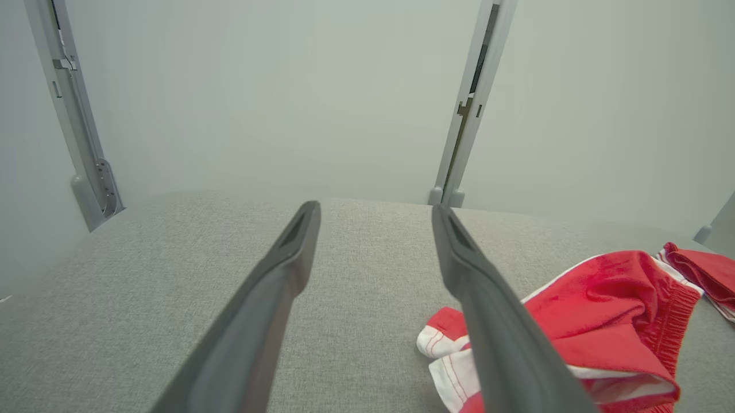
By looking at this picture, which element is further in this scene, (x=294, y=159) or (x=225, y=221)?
(x=294, y=159)

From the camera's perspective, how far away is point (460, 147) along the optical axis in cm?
83.1

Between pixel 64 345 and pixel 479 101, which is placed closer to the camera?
pixel 64 345

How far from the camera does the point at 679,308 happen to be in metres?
0.238

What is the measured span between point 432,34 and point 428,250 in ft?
1.887

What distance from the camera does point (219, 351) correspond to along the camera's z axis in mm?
55

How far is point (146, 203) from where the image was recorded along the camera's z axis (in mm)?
424

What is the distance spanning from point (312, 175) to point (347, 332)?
2.095 ft

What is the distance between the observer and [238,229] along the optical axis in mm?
369

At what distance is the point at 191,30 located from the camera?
64.5 centimetres

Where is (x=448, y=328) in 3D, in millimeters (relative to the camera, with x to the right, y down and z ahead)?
(72, 117, 249)

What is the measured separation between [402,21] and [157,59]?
607 mm

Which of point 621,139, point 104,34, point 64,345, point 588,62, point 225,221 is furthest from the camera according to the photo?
point 621,139

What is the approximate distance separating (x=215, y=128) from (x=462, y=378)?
806 mm

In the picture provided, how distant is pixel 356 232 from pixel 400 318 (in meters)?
0.145

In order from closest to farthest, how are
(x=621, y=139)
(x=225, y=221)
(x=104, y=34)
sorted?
(x=225, y=221) < (x=104, y=34) < (x=621, y=139)

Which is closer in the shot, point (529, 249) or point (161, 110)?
point (529, 249)

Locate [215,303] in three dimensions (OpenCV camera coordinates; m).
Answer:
(-0.146, 0.101, 0.265)

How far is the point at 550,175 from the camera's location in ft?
2.873

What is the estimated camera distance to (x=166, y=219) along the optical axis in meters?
0.380

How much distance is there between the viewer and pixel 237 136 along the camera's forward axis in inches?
30.40

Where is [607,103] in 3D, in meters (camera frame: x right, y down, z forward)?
(0.683, -0.269, 0.773)

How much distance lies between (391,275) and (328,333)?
101 millimetres
